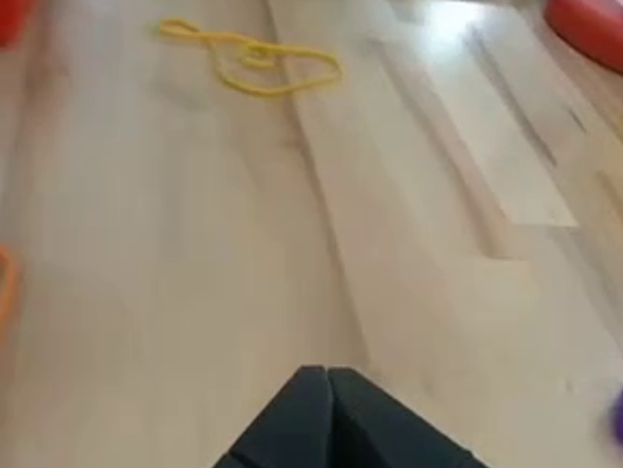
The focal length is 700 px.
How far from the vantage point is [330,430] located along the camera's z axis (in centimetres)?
8.3

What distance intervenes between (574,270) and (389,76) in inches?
6.58

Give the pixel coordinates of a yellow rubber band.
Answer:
(251, 59)

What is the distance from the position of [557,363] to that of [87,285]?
0.186 m

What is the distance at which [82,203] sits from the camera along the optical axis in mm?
283

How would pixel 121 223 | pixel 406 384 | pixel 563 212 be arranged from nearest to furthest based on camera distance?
pixel 406 384
pixel 121 223
pixel 563 212

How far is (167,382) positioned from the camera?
22.9 centimetres

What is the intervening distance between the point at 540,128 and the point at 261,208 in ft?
0.672

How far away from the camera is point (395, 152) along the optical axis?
370mm

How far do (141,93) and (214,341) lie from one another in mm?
161

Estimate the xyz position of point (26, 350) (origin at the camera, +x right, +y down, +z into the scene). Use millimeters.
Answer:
(-94, 38, 224)

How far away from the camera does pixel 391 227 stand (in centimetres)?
32.2

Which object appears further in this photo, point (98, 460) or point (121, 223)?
point (121, 223)

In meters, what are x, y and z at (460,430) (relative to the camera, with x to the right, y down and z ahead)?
(0.052, 0.069, 0.245)

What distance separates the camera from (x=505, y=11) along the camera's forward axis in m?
0.560

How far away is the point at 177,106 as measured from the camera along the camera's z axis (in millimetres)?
352

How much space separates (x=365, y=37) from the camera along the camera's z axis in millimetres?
464

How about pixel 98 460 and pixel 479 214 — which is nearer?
pixel 98 460
